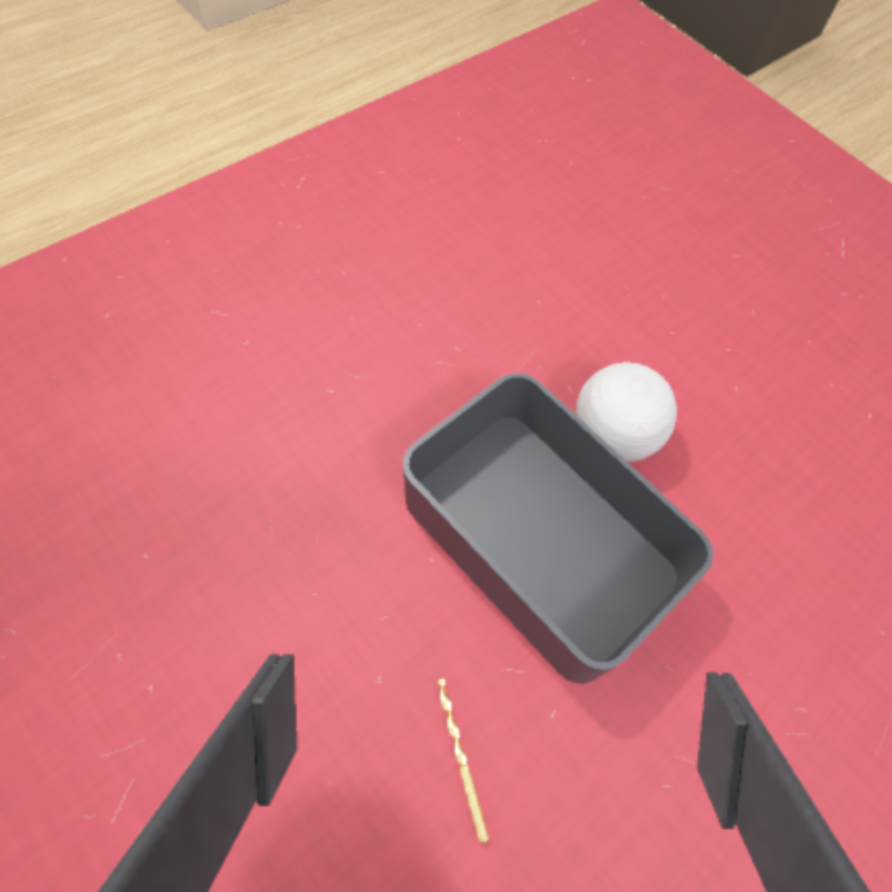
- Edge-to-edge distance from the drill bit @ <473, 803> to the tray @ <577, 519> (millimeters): 46
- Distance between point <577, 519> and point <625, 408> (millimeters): 69
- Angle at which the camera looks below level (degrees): 63
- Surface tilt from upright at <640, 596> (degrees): 90
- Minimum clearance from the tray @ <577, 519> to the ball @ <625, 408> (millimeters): 6
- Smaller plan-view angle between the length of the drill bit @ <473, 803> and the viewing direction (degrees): 20
